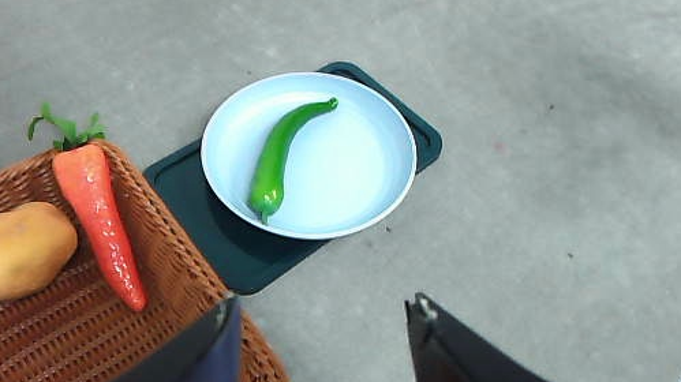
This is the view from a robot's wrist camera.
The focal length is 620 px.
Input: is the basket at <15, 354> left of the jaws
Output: yes
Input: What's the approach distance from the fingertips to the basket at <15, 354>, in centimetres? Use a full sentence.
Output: Moving straight along its axis, the tool tip reaches the level of the basket at <15, 354> after 27.5 centimetres.
